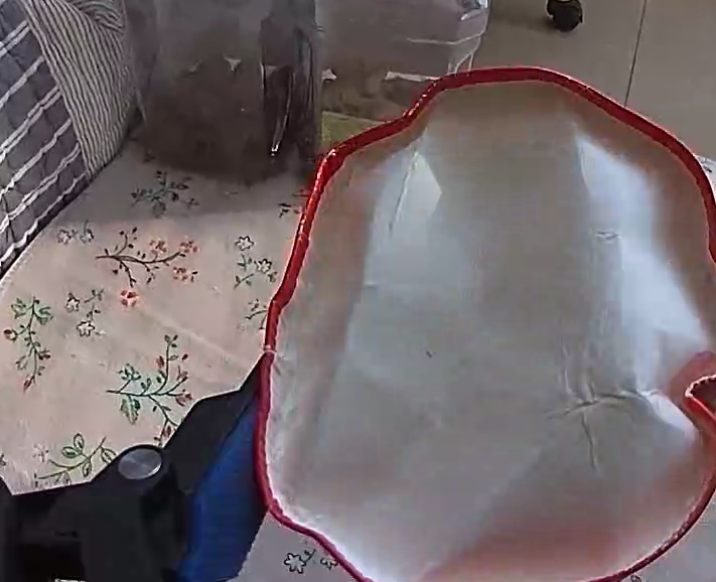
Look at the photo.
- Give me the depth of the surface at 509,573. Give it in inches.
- 3.2 in.
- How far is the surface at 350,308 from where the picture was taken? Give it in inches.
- 3.9 in.
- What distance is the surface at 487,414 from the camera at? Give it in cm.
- 8.9 cm.
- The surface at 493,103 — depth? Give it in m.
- 0.104 m.
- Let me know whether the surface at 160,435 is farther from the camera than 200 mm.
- Yep.
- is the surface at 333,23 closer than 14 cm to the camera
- Nope.
